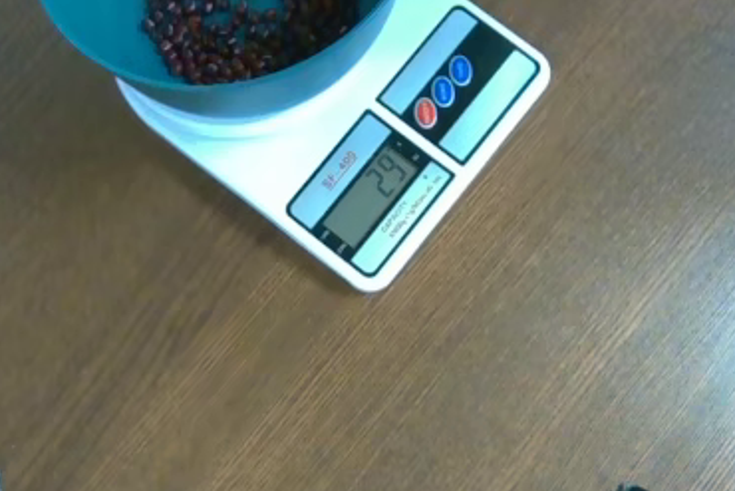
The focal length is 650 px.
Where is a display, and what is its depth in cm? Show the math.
Location: (390, 173)
Edges: (338, 235), (402, 157)
Apparent size = sqrt((402 - 338)**2 + (235 - 157)**2) = 101 px
Actual size ~ 5.1 cm
Distance = focal length * actual size / apparent size = 650 * 5.1 / 101 = 32.8 cm
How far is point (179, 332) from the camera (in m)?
0.336
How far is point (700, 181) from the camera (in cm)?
32.0
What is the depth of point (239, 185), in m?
0.325
